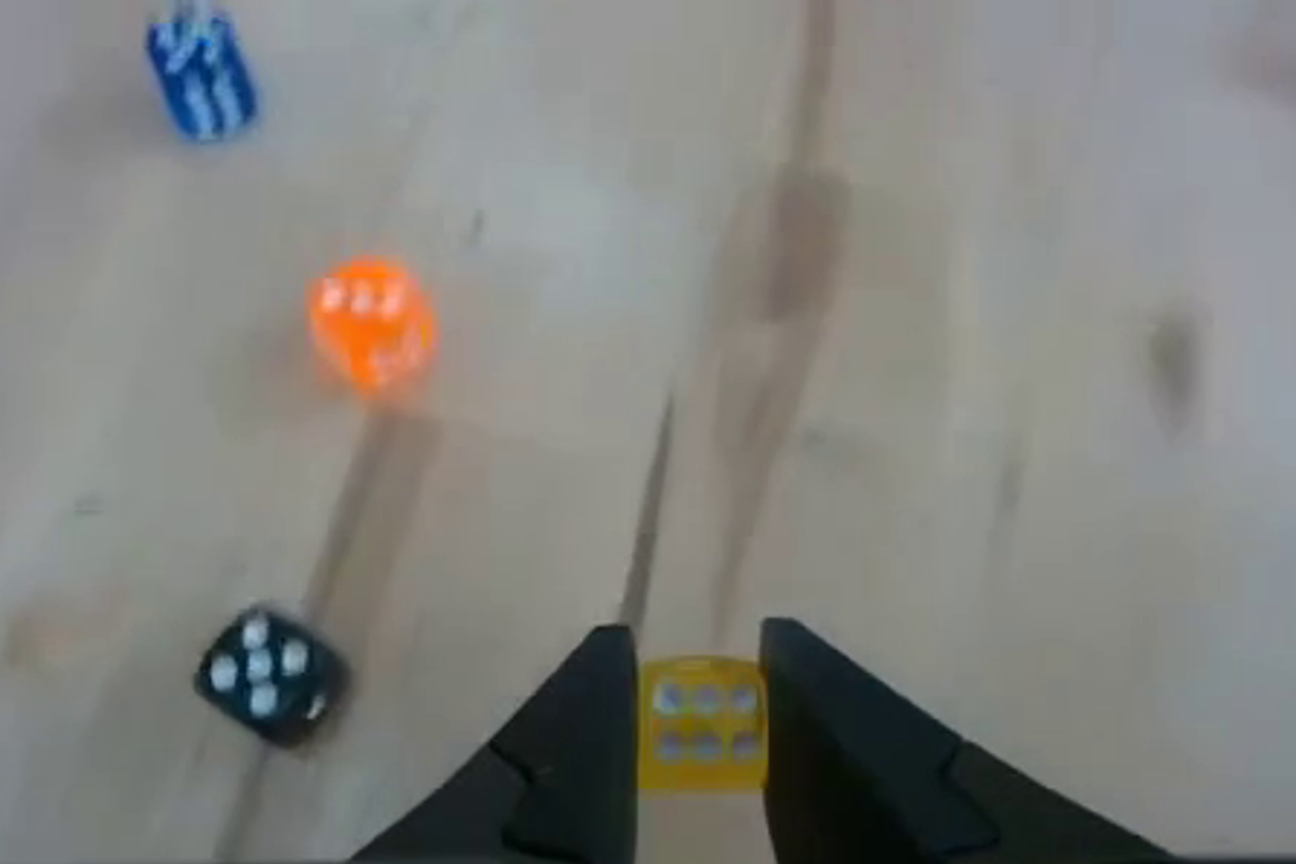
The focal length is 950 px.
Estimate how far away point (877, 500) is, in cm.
14.7
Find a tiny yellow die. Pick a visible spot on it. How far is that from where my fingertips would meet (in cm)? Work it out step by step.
Where the fingertips would meet: at (712, 682), depth: about 10.9 cm
Tiny yellow die: at (708, 720), depth: about 10.4 cm
Forward = object depth - fingertip depth = 10.4 - 10.9 = -0.5 cm
Right of the fingertips: about -0.1 cm
Down from the fingertips: about 0.3 cm
Distance = sqrt(forward^2 + right^2 + down^2) = sqrt((-0.5)^2 + (-0.1)^2 + 0.3^2) = 0.6 cm
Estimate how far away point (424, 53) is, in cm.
17.0
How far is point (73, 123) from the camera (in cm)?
15.7
